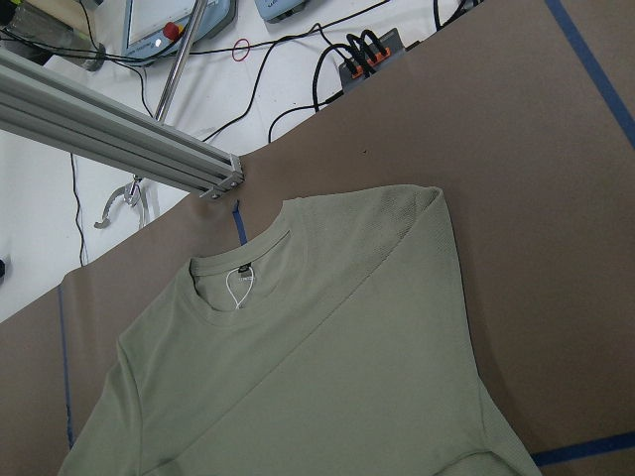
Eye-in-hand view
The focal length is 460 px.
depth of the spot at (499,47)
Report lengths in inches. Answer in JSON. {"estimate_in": 17.1}
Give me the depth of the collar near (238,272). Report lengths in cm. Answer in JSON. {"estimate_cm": 56.0}
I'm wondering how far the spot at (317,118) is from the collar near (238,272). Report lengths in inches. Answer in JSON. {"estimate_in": 8.1}
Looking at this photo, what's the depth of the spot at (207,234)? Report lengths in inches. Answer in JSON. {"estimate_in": 23.7}
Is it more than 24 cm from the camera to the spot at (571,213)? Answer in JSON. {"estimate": true}
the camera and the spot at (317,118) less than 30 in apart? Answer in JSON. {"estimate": true}
